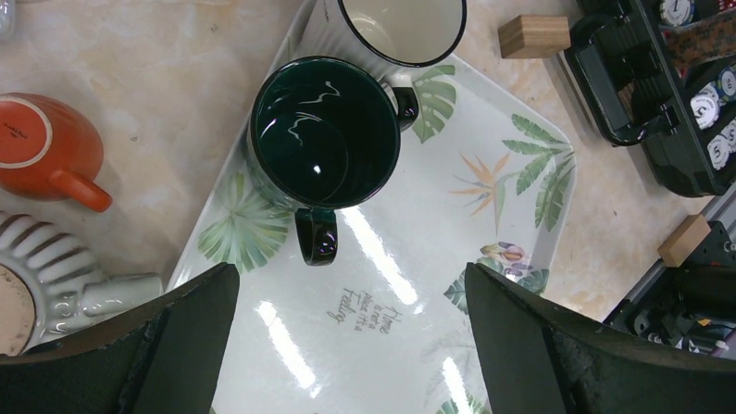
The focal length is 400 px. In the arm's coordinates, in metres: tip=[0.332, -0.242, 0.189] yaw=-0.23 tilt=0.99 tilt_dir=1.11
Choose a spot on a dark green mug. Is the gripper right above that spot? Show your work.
Dark green mug: at (325, 125)
Going straight down, the gripper lands at: (276, 264)
Error right in the picture ≈ 0.032 m
Error up in the picture ≈ 0.106 m
Picture right, in the arm's axes = (cos(yaw), sin(yaw)) = (cos(-0.23), sin(-0.23)) = (0.974, -0.228)
Picture up, in the arm's axes = (-sin(yaw), cos(yaw)) = (0.228, 0.974)
Move = error right * picture right + error up * picture up = 0.032 * (0.974, -0.228) + 0.106 * (0.228, 0.974) = (0.055, 0.096) m
Goal = tip + move = (0.332, -0.242) + (0.055, 0.096) = (0.387, -0.146) m
Distance to move = sqrt(0.055^2 + 0.096^2) = 0.111 m
Lined up (within 0.02 m)? 0.111 >= 0.02, so no
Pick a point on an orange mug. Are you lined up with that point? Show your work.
Orange mug: at (33, 147)
Going straight down, the gripper lands at: (276, 264)
Error right in the picture ≈ -0.140 m
Error up in the picture ≈ 0.064 m
Picture right, in the arm's axes = (cos(yaw), sin(yaw)) = (cos(-0.23), sin(-0.23)) = (0.974, -0.228)
Picture up, in the arm's axes = (-sin(yaw), cos(yaw)) = (0.228, 0.974)
Move = error right * picture right + error up * picture up = -0.140 * (0.974, -0.228) + 0.064 * (0.228, 0.974) = (-0.122, 0.094) m
Goal = tip + move = (0.332, -0.242) + (-0.122, 0.094) = (0.210, -0.148) m
Distance to move = sqrt((-0.122)^2 + 0.094^2) = 0.154 m
Lined up (within 0.02 m)? 0.154 >= 0.02, so no
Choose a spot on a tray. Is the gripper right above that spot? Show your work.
Tray: at (350, 370)
Going straight down, the gripper lands at: (276, 264)
Error right in the picture ≈ 0.061 m
Error up in the picture ≈ -0.084 m
Picture right, in the arm's axes = (cos(yaw), sin(yaw)) = (cos(-0.23), sin(-0.23)) = (0.974, -0.228)
Picture up, in the arm's axes = (-sin(yaw), cos(yaw)) = (0.228, 0.974)
Move = error right * picture right + error up * picture up = 0.061 * (0.974, -0.228) + (-0.084) * (0.228, 0.974) = (0.040, -0.096) m
Goal = tip + move = (0.332, -0.242) + (0.040, -0.096) = (0.372, -0.338) m
Distance to move = sqrt(0.040^2 + (-0.096)^2) = 0.104 m
Lined up (within 0.02 m)? 0.104 >= 0.02, so no
